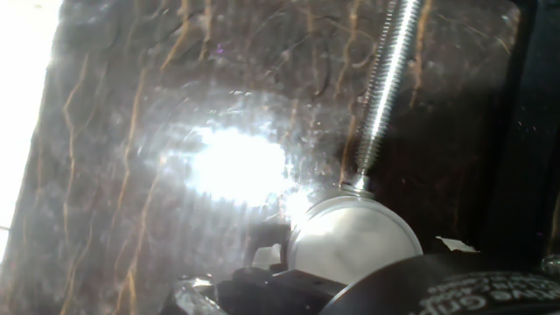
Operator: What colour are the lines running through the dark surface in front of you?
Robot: Orange-brown
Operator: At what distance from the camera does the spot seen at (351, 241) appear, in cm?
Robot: 20.2 centimeters.
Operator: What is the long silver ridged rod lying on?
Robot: A dark, veined surface
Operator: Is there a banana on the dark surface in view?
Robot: No, there is no banana in view.
